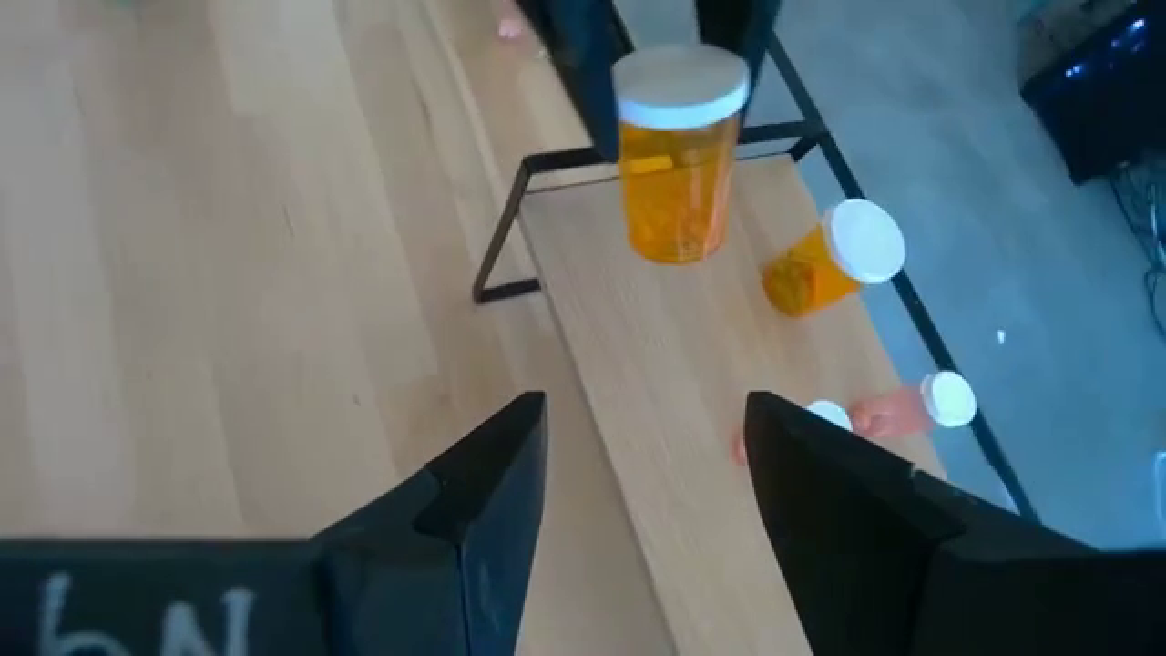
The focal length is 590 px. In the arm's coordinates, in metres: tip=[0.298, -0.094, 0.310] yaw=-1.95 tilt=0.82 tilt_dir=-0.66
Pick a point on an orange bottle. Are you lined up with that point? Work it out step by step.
Orange bottle: at (680, 155)
Spot straight below the gripper: (459, 542)
Gap right in the image ≈ 0.034 m
Gap up in the image ≈ 0.101 m
Image right, in the arm's axes = (cos(yaw), sin(yaw)) = (cos(-1.95), sin(-1.95)) = (-0.370, -0.929)
Image up, in the arm's axes = (-sin(yaw), cos(yaw)) = (0.929, -0.370)
Move = gap right × image right + gap up × image up = 0.034 × (-0.370, -0.929) + 0.101 × (0.929, -0.370) = (0.081, -0.069) m
New position = tip + move = (0.298, -0.094) + (0.081, -0.069) = (0.379, -0.163) m
Distance to move = √(0.081² + (-0.069)²) = 0.106 m
Lined up (within 0.02 m)? 0.106 ≥ 0.02, so no
